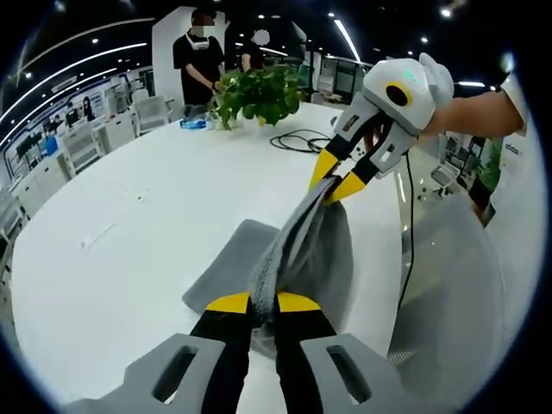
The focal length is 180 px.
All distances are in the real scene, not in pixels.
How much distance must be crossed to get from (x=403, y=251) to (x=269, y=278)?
0.346 metres

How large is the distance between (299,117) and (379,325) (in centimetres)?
108.9

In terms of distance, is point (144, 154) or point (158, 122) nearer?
point (144, 154)

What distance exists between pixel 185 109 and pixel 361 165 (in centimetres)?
94.4

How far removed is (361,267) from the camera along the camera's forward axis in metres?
0.275

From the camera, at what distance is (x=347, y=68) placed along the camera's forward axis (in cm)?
457.0

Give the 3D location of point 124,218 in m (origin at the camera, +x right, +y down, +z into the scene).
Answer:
(-0.343, 0.022, 0.325)

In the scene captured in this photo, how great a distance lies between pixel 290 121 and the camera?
35.86 inches

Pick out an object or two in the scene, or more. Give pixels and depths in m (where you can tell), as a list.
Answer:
- grey mesh chair (448, 293)
- grey towel (297, 250)
- potted plant (259, 90): 0.556 m
- black cable (297, 141)
- white table (129, 215): 0.334 m

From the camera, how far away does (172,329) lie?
0.180m

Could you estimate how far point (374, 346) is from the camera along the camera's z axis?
17.1cm

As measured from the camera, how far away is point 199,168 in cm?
49.1

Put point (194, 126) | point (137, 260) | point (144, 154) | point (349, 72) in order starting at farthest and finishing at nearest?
point (349, 72)
point (194, 126)
point (144, 154)
point (137, 260)

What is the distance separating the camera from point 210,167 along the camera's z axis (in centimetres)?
49.4

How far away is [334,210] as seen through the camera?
213 millimetres

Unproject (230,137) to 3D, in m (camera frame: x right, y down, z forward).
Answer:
(-0.165, -0.289, 0.684)

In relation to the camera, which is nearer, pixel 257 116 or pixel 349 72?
pixel 257 116

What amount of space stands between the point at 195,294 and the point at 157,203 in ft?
0.856
